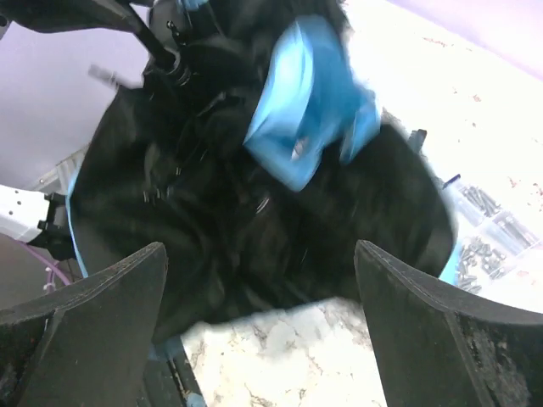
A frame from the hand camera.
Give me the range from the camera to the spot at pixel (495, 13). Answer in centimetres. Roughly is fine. 55 centimetres
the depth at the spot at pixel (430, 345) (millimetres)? 76 millimetres
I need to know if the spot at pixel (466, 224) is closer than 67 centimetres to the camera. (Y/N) Y
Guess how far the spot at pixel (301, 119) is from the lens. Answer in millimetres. 226 millimetres
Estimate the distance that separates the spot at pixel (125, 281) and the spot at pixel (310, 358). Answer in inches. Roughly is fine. 16 inches
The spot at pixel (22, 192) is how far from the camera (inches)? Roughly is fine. 18 inches
